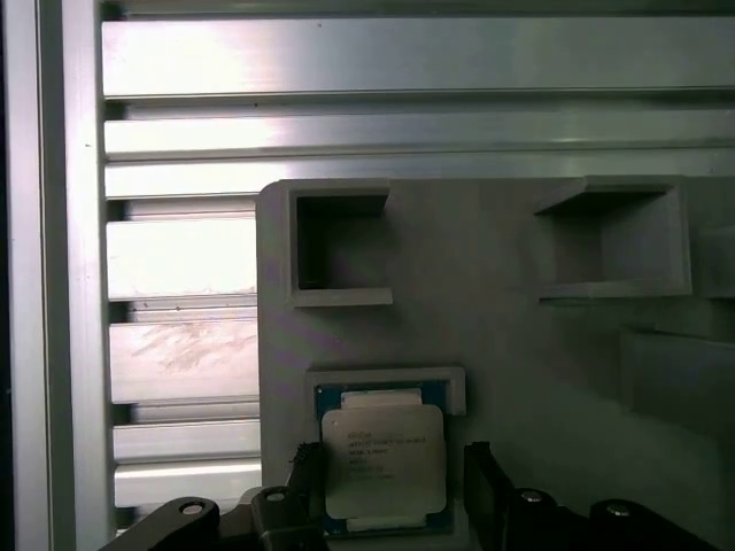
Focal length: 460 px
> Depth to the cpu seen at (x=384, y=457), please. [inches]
About 6.2 in
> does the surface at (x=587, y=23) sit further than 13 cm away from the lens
Yes
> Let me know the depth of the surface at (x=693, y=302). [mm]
About 181 mm
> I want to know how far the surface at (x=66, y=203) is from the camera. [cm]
About 17.7 cm
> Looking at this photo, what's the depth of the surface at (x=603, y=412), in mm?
About 178 mm
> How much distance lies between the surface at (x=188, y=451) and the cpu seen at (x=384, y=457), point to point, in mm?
About 78 mm
